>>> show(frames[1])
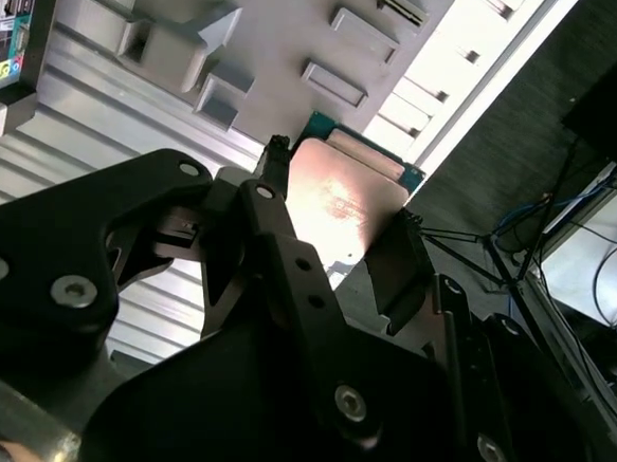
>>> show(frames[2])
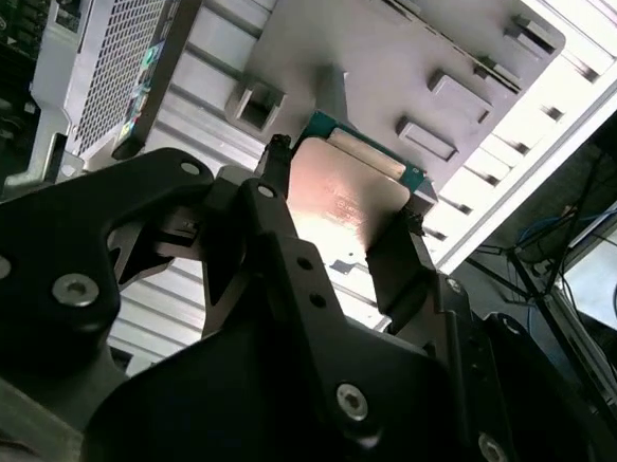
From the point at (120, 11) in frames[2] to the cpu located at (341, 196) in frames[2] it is seventeen centimetres.
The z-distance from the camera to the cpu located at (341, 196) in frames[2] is fourteen centimetres.
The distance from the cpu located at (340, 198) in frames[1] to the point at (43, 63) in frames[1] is thirty-four centimetres.
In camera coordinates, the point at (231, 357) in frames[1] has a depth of seven centimetres.
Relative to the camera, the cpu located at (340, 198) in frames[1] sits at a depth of fourteen centimetres.
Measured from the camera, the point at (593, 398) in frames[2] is ninety-one centimetres away.
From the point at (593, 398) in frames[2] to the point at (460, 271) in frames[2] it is sixty-eight centimetres.
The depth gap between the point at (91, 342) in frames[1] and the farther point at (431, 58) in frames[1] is twenty-nine centimetres.
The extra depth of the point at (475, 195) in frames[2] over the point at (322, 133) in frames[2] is twenty-nine centimetres.
